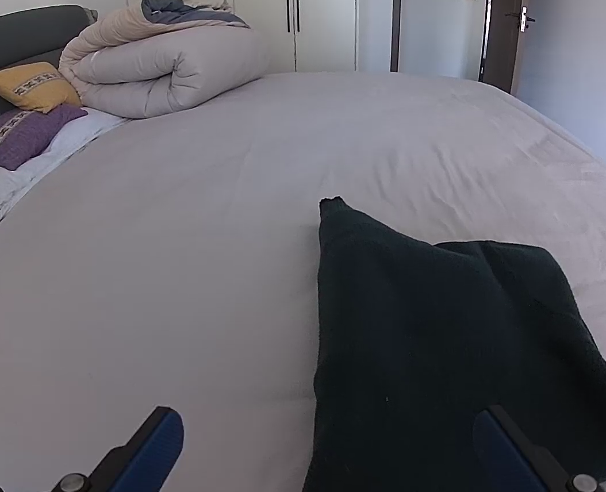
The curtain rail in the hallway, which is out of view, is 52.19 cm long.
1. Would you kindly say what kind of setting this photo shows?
It shows a bedroom, viewed from just above a bed.
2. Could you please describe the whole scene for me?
A dark piece of fabric lies on a bed with a pale cover, in front of the two jaws of a gripper. A thick rolled duvet and yellow and purple cushions are near the headboard. White cupboard doors and a brown door can be seen in the background.
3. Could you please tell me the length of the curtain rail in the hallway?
52.19 cm
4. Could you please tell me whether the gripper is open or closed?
It is open.
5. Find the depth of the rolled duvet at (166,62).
Its depth is about 95.5 centimeters.
